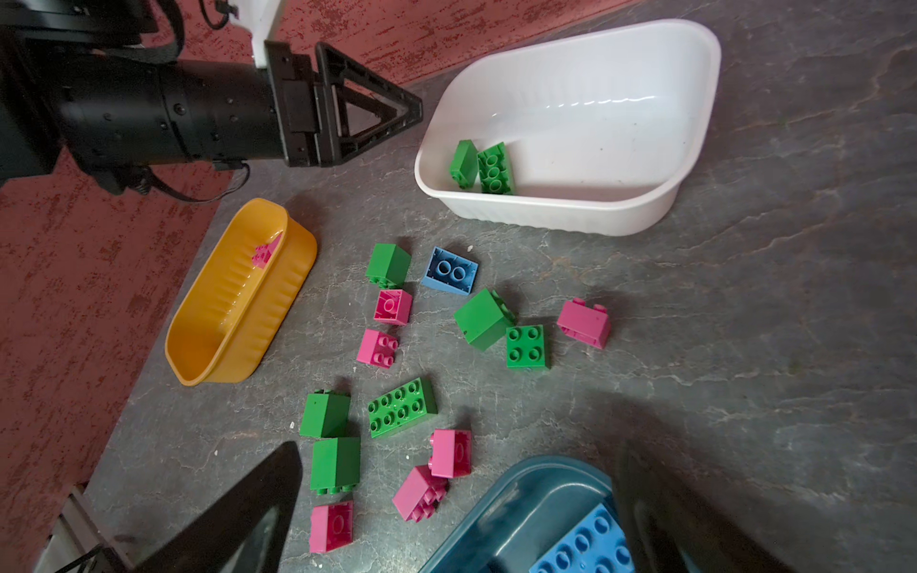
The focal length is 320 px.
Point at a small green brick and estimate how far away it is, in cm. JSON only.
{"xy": [406, 407], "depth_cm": 29.5}
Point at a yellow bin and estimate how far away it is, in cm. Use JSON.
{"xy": [233, 289], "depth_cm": 52.2}
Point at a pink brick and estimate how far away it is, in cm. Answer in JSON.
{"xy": [450, 462], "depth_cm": 24.6}
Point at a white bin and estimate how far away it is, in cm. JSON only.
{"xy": [597, 104], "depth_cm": 32.8}
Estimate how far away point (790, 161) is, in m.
0.237
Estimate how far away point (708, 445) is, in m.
0.205
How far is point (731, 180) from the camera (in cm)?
25.1
